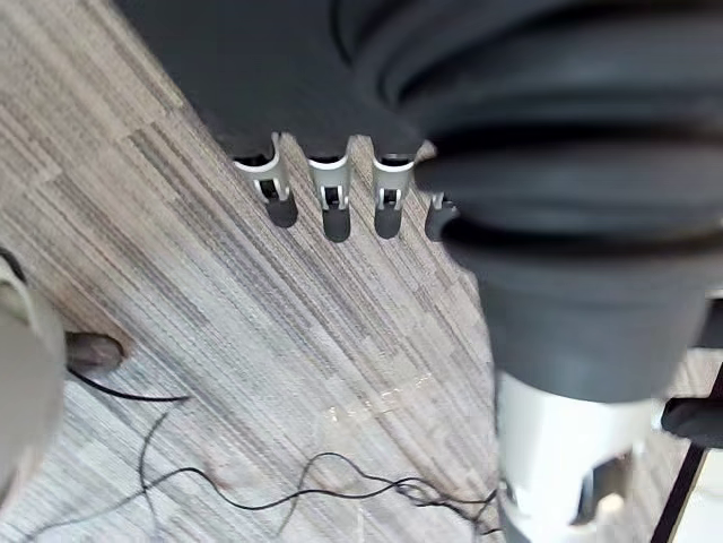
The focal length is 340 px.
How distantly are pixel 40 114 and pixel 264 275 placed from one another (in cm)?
34.3

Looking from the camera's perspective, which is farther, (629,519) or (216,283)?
(629,519)

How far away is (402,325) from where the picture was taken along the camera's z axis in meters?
0.667

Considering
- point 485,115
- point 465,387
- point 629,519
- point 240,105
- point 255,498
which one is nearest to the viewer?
point 485,115

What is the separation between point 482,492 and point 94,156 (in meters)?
0.937

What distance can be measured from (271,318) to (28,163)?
36.4 cm

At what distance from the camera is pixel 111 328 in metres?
0.466

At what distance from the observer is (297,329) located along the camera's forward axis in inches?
22.59

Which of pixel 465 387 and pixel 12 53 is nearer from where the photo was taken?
pixel 12 53

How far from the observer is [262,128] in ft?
0.268

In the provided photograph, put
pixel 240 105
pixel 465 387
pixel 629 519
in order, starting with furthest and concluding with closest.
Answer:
pixel 629 519 > pixel 465 387 > pixel 240 105

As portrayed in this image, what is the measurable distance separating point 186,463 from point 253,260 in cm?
31.9

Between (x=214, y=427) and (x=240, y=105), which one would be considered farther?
(x=214, y=427)

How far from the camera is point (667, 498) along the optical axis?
3.902 feet

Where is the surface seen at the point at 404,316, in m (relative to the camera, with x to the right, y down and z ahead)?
(0.067, 0.066, 0.670)

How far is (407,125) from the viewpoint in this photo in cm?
6.1

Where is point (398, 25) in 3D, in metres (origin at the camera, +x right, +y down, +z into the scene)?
(0.003, -0.033, 0.043)

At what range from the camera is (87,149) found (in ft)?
1.470

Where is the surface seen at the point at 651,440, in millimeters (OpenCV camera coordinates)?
(945, 532, 1143)

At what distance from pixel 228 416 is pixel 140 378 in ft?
0.449

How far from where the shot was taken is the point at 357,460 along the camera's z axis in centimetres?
62.4

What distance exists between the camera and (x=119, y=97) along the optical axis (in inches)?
18.17

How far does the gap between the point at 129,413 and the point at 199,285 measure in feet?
0.658
